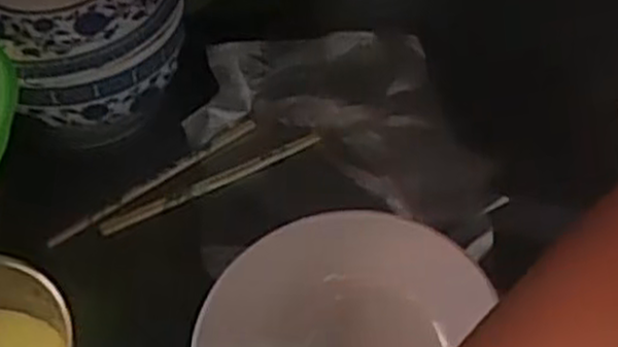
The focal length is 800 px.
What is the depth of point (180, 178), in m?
0.66
